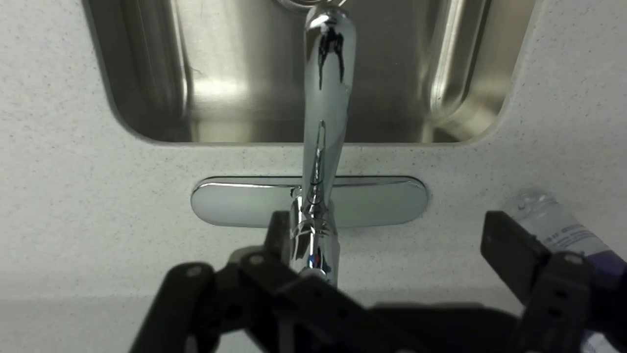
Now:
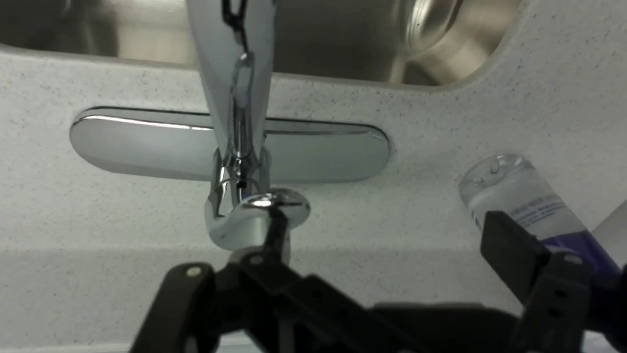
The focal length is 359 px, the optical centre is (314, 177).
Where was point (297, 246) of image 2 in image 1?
[357, 287]
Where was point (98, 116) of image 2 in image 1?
[211, 183]
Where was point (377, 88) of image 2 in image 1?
[411, 147]
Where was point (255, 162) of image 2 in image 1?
[324, 207]
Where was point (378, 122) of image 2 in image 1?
[415, 173]
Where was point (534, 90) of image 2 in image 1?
[539, 138]
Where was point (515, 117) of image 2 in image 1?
[528, 161]
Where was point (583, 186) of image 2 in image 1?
[612, 218]
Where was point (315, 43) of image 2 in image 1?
[359, 120]
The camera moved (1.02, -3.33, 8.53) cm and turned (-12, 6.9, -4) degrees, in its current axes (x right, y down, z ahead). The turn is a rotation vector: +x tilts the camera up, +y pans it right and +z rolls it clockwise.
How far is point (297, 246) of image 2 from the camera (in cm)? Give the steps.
In image 1: (357, 287)
Lens distortion: small
Corrected for the turn = (357, 287) rotated by (12, -6.9, 4) degrees = (308, 209)
Disparity in y = 209 − 246 = -37 px
Pixels from centre = 209 − 177 = 32 px
Depth = (focal length × move down − pixels from centre × move ahead) ÷ disparity = (359 × (-3.33) − 32 × 8.53) ÷ (-37) = (-1195.47 − 272.96) ÷ (-37) = -1468.43 ÷ (-37) = 39.7 cm
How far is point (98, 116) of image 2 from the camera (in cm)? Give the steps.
In image 1: (211, 183)
Lens distortion: small
Corrected for the turn = (211, 183) rotated by (12, -6.9, 4) degrees = (162, 96)
Disparity in x = 162 − 98 = 64 px
Pixels from centre = 162 − 314 = -152 px
Depth = (focal length × move right − pixels from centre × move ahead) ÷ disparity = (359 × 1.02 − (-152) × 8.53) ÷ 64 = (366.18 − (-1296.56)) ÷ 64 = 1662.74 ÷ 64 = 26.0 cm
